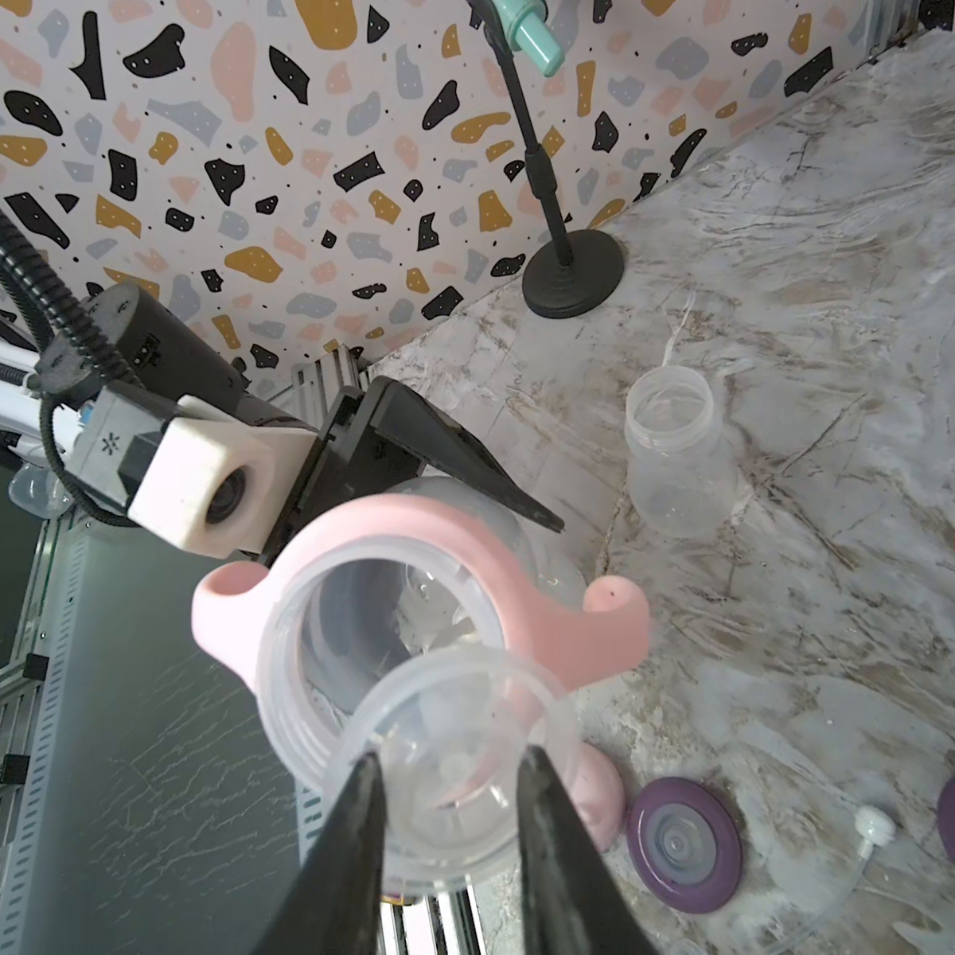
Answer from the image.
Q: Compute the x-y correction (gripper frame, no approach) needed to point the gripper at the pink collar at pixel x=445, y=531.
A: Left 0.2 centimeters / up 2.5 centimeters.
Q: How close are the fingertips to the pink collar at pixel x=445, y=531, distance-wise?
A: About 4.5 centimeters.
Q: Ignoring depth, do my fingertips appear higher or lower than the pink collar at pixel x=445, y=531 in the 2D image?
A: Lower.
